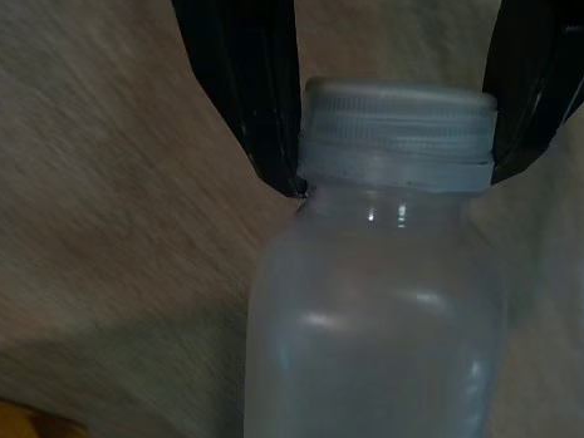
The physical width of the white cap located at (418,137) comes out to 1.7 cm.
Measured along its longest side, the white cap located at (418,137) is about 3.3 cm.
In camera coordinates, the bottle located at (377,316) has a depth of 9.0 cm.
